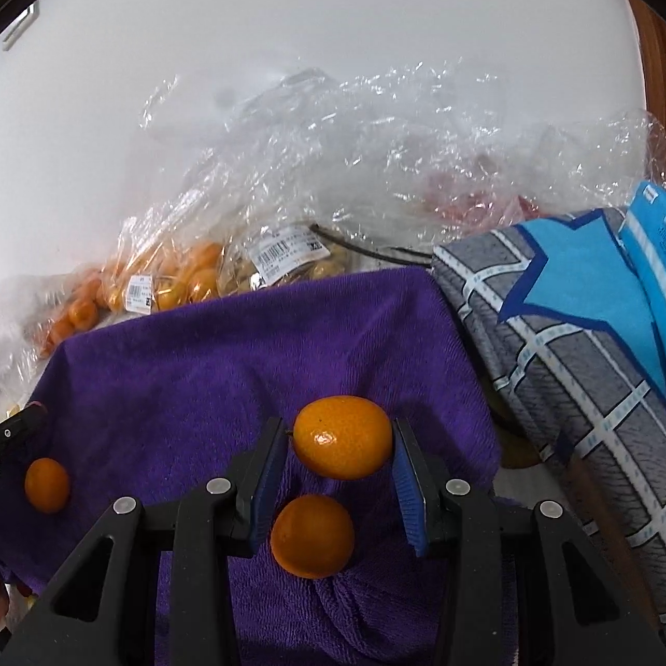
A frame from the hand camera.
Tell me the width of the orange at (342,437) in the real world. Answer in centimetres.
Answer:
3.5
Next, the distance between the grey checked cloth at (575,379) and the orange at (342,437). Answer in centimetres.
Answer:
8.7
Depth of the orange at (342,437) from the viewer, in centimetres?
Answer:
10.2
